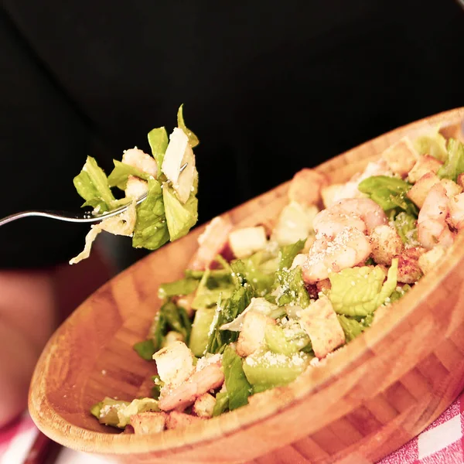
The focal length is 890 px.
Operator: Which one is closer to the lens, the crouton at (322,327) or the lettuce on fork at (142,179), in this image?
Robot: The crouton
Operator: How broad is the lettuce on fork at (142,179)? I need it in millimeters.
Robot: 74 millimetres
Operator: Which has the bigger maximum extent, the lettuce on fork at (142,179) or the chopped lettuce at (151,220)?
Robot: The lettuce on fork
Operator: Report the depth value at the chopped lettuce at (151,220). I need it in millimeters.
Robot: 547 millimetres
